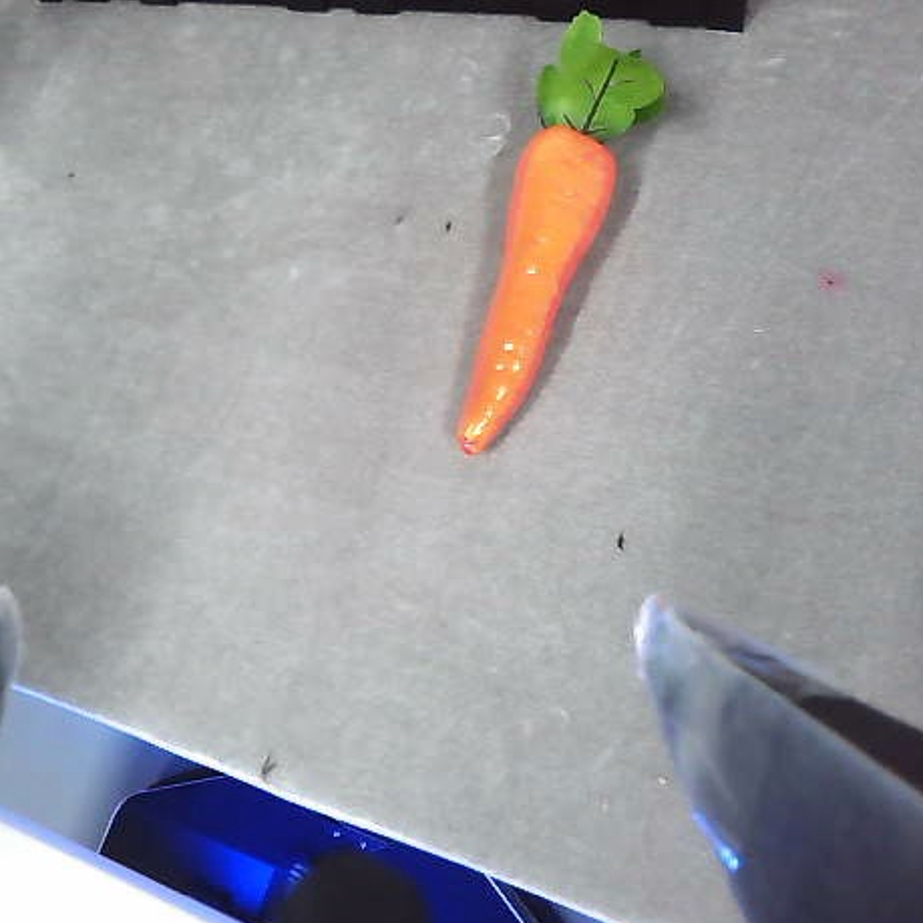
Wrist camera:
How far must I translate sideways so my jaws align with the orange toy carrot in inches?
Right 4.2in.

In the approach direction, what's the distance between the fingertips and the orange toy carrot in inches?
~11.0in.

Which vertical adjustment, up or down in the camera picture, aims the jaws straight at the orange toy carrot?
Up.

